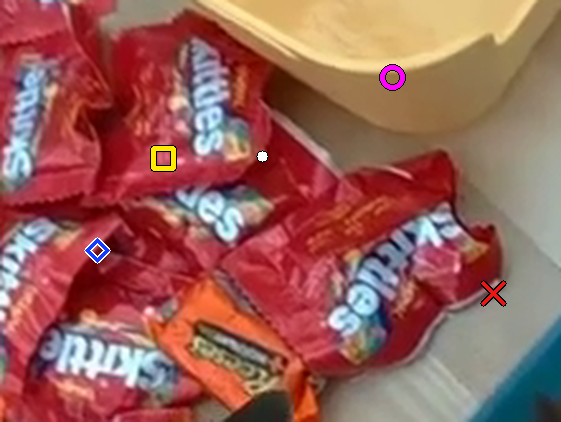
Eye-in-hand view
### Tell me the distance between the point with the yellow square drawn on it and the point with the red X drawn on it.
12.0 cm

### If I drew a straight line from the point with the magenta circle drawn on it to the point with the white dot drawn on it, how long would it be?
8.3 cm

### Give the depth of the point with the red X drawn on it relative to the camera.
25.9 cm

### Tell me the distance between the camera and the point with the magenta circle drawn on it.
21.3 cm

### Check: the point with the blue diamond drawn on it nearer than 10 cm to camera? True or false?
false

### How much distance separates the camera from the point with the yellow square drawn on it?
28.9 cm

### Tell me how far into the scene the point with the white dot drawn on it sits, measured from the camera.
28.7 cm

